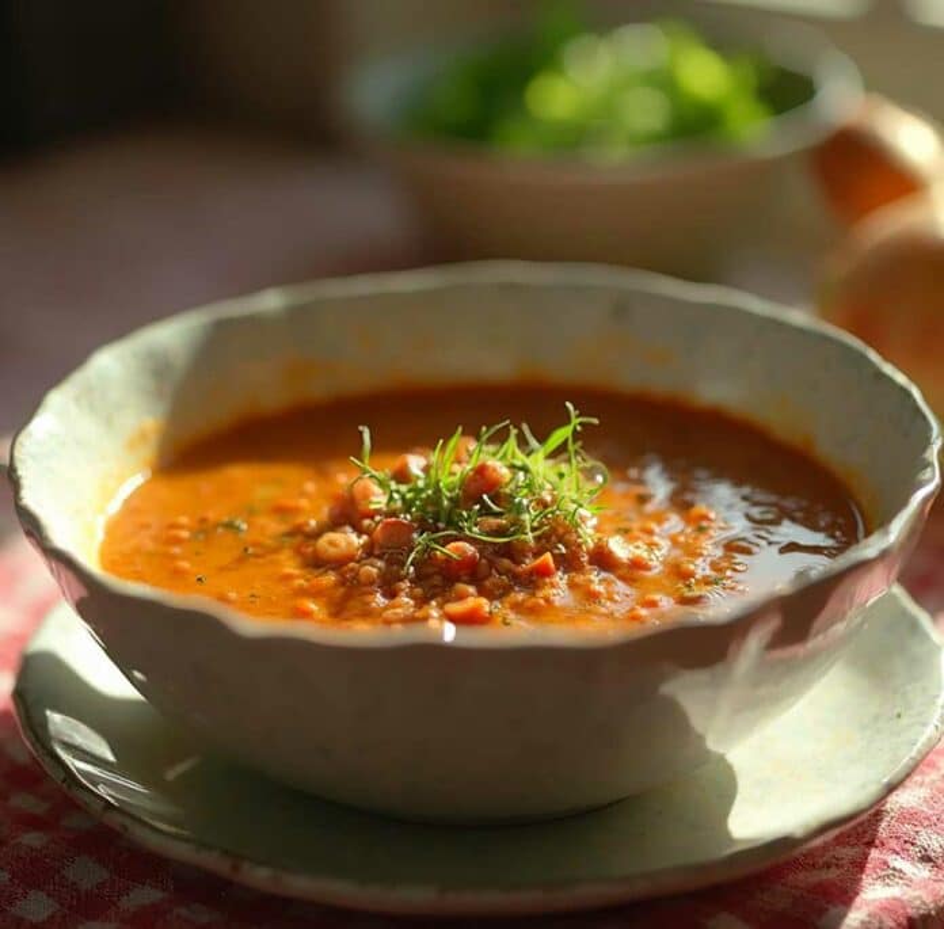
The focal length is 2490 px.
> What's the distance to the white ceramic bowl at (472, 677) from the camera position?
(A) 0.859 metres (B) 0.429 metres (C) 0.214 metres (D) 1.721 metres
B
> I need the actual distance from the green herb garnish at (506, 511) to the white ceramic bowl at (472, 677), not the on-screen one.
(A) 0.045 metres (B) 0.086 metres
B
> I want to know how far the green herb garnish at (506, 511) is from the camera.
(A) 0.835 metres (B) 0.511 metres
B
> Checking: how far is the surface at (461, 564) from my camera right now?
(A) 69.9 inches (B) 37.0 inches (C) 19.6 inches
C
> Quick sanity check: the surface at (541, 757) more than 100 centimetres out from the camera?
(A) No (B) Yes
A
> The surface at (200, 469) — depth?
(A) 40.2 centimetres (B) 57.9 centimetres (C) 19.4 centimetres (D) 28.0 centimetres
B
